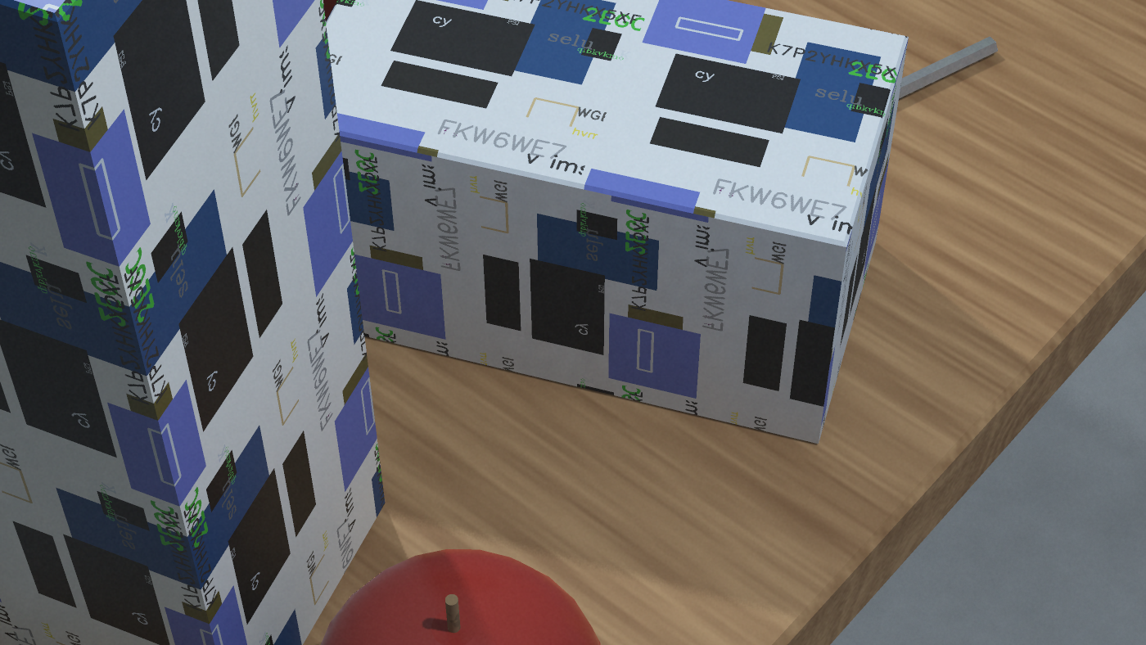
**Does the camera see the box located at (x=619, y=191) at a greater distance than the surface at (x=233, y=404)?**
Yes.

**camera to the surface at (x=78, y=95) distance pls**
The depth is 0.319 meters.

**Is the surface at (x=274, y=539) less than 0.9 meters away from where the picture was taken?**
Yes.

**what is distance of the surface at (x=662, y=345) to the camera**
Somewhere near 0.512 meters.

**what is distance of the surface at (x=829, y=337) to the camera**
It's about 0.492 meters away.

**How far off is the surface at (x=855, y=131) from whoever took this picture?**
The surface at (x=855, y=131) sits about 0.488 meters away.

**Estimate how far from the lens the surface at (x=530, y=635) is.**
I'd estimate 0.429 meters.

**In three-dimensional space, how far apart are the surface at (x=855, y=131) and the box located at (x=619, y=191)?**
Roughly 0.056 meters.

